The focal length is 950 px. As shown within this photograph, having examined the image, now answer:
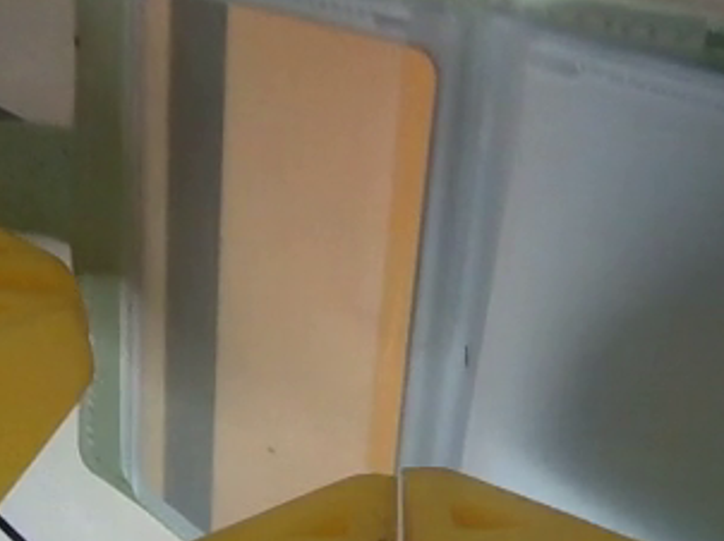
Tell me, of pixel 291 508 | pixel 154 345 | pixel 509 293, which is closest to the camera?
pixel 291 508

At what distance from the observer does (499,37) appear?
10.5 cm

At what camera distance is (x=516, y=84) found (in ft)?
0.345

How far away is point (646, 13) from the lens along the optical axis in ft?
0.309

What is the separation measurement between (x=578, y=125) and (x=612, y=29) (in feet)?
0.036

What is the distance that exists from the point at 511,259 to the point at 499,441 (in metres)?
0.024

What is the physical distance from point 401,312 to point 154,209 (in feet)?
0.165

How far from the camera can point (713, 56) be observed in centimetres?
9.1

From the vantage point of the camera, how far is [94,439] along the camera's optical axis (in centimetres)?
18.4

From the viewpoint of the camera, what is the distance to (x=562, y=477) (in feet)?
0.381

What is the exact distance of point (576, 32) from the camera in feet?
0.328

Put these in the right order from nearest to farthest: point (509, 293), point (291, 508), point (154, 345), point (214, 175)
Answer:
point (291, 508) → point (509, 293) → point (214, 175) → point (154, 345)

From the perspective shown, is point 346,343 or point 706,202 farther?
point 346,343

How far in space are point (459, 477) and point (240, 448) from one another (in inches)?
2.73

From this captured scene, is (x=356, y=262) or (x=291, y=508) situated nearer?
(x=291, y=508)

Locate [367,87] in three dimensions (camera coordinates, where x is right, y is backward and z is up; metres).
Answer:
(0.001, -0.118, 0.023)

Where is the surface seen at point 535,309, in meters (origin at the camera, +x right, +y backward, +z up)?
(0.020, -0.111, -0.004)

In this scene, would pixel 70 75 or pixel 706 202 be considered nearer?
pixel 706 202

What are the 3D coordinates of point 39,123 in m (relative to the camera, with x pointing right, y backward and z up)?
(-0.060, -0.175, 0.027)

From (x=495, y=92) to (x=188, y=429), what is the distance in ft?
0.275

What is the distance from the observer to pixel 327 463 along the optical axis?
138mm

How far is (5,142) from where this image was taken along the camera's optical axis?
0.574ft

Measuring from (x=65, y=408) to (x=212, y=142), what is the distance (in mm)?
44
